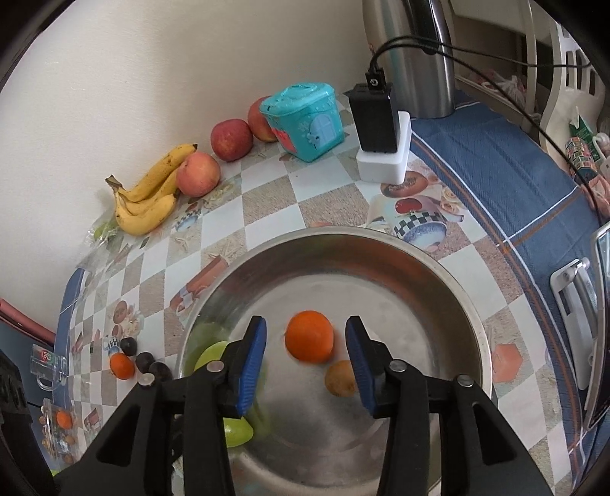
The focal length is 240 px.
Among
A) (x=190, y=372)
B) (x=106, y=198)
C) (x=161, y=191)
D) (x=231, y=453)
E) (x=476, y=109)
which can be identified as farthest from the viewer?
(x=106, y=198)

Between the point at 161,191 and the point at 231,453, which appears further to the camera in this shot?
the point at 161,191

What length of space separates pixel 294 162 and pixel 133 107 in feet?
1.177

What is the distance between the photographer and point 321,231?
183mm

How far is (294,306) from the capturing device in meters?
0.195

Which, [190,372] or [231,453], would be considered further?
[190,372]

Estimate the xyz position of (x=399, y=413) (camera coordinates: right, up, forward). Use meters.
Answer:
(0.028, -0.044, 0.054)

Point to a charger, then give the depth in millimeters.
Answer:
[378,118], 172 millimeters

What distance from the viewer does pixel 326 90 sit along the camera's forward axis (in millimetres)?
218

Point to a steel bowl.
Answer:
(445,318)

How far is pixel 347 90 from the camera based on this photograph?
0.363 m

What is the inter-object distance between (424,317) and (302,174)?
216mm

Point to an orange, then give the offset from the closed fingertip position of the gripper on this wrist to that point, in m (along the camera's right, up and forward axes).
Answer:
(310, 340), offset (0.003, -0.012, 0.011)

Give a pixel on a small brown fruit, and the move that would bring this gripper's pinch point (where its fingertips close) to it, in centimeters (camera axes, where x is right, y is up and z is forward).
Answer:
(340, 379), offset (2.2, -3.8, 0.5)

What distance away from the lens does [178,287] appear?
10.21 inches

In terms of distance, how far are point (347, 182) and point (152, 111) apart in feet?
1.314

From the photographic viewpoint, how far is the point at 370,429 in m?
0.129

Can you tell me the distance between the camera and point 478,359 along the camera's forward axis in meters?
0.101

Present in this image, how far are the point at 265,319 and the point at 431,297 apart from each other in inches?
5.34

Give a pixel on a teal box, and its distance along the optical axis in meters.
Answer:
[305,122], 0.235 meters

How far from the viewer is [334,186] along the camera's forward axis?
0.250 metres

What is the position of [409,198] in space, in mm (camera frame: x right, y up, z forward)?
(104, 63, 208)
